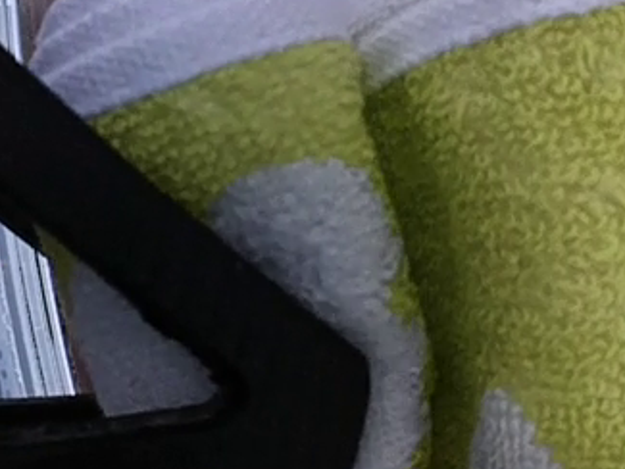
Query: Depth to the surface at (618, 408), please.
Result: 66 millimetres
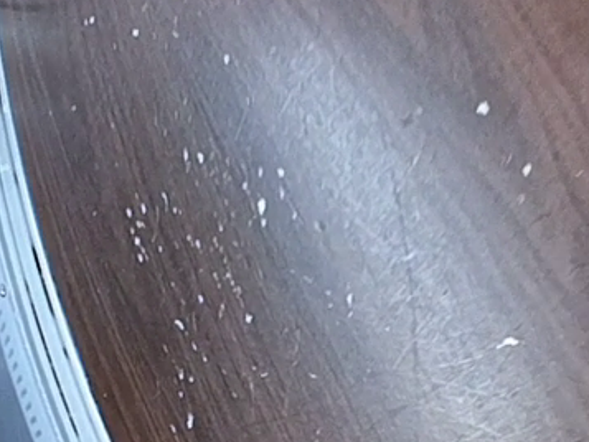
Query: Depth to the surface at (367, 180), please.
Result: 177 millimetres
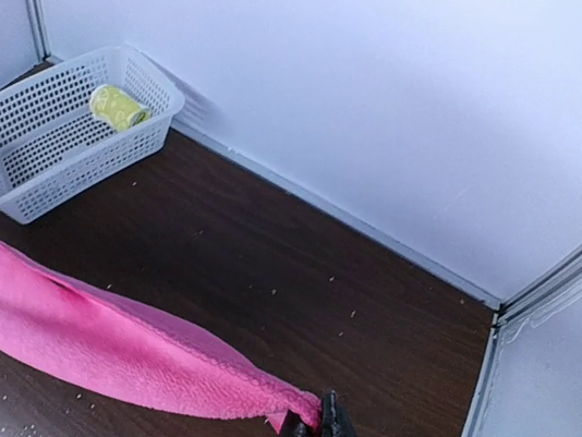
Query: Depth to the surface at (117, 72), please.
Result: 627 millimetres
